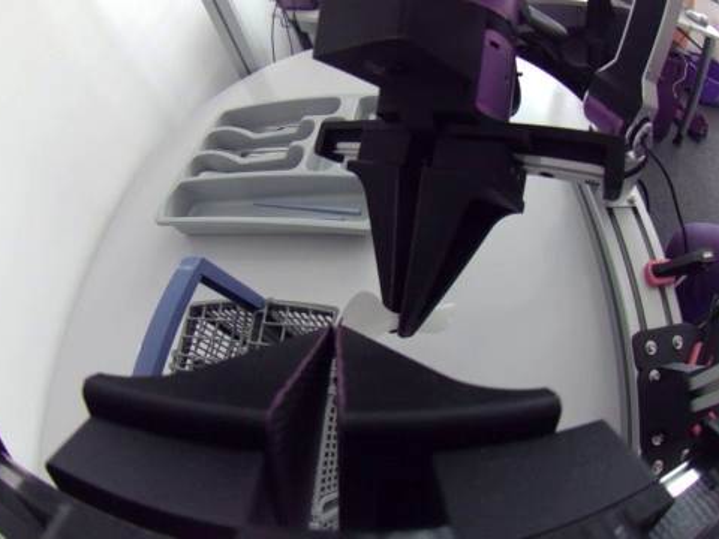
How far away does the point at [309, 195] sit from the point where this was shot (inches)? 18.7
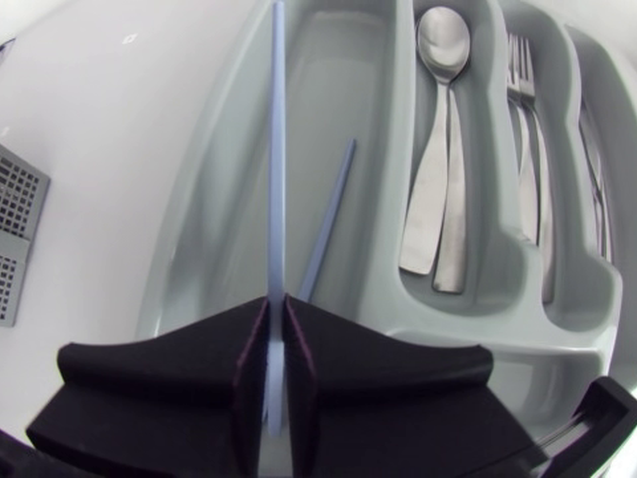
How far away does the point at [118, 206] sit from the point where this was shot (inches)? 6.7
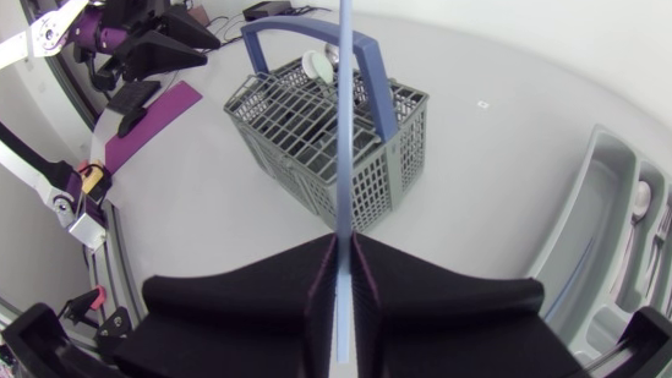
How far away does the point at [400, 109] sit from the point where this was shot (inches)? 10.3
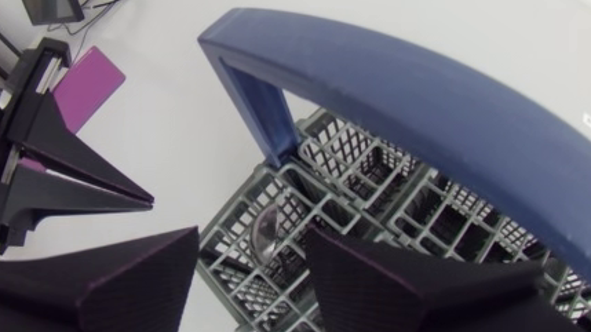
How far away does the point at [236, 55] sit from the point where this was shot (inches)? 2.8
